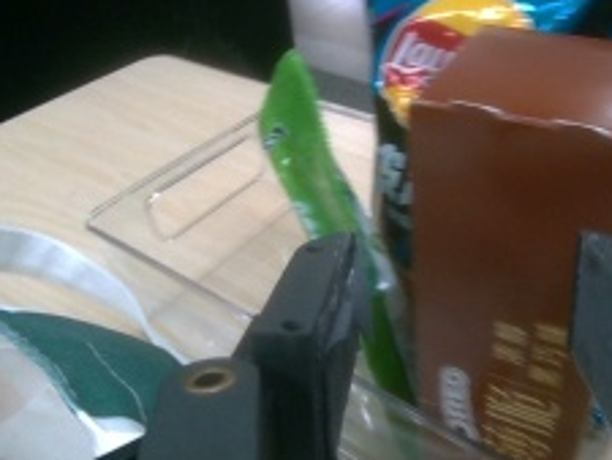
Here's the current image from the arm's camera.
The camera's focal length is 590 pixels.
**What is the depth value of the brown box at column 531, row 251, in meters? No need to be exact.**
0.13 m

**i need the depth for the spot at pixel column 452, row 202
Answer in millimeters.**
133 mm

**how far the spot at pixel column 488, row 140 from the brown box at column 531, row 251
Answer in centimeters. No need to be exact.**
3 cm

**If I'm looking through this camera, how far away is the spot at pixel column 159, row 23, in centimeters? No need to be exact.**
146 cm

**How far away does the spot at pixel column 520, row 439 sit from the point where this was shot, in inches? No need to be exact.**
7 in

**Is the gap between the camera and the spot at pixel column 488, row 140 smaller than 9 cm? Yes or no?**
no

